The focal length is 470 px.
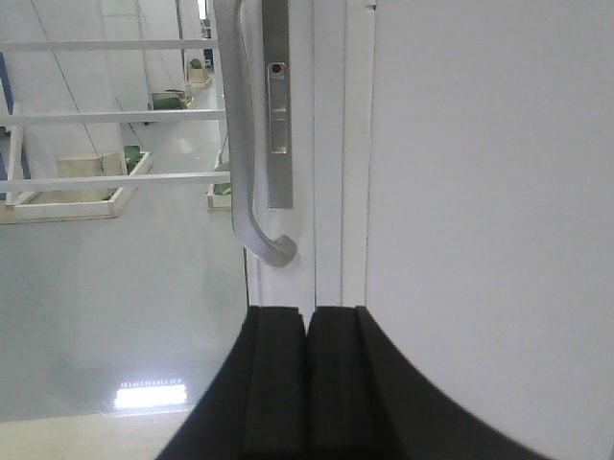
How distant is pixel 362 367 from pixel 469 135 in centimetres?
46.1

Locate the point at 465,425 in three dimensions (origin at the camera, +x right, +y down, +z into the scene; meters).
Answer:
(0.024, 0.032, 0.074)

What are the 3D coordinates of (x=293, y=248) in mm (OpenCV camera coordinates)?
(-17, 36, 506)

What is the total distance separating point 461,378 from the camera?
62.7 centimetres

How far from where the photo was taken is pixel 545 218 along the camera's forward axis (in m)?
0.556

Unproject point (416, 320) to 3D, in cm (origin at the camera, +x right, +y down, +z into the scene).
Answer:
(13.3, 13.1, 59.1)

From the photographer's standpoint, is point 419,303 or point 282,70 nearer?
point 282,70

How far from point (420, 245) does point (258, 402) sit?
0.492 metres

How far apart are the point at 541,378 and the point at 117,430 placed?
3.533ft

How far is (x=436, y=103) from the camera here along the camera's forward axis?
1.618 feet

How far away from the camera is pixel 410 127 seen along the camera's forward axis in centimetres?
49.9

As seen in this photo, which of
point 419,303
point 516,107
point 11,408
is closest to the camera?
point 516,107

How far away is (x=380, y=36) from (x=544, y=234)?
0.991 feet

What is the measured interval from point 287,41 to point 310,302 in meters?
0.281

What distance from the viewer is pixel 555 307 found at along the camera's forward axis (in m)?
0.602

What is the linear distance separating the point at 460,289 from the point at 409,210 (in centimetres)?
12.8

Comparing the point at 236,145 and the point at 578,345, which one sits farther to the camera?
the point at 578,345

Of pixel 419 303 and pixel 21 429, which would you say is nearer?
pixel 419 303

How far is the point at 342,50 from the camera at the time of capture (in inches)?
17.74

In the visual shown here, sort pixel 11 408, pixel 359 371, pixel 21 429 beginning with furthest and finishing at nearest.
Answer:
pixel 11 408 → pixel 21 429 → pixel 359 371

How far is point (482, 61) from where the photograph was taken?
0.483m

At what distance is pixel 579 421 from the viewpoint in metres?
0.673

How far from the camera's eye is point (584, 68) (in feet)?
1.626
